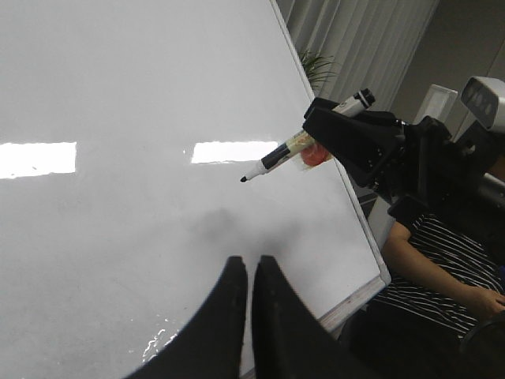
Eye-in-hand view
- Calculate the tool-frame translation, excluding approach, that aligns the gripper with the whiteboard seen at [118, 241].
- 97 millimetres to the left, 77 millimetres down
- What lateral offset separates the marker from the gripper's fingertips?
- 90 millimetres to the right
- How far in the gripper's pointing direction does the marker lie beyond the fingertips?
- approx. 212 millimetres
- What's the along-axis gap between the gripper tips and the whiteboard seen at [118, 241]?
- approx. 159 millimetres
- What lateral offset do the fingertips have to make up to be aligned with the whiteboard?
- 97 millimetres to the left
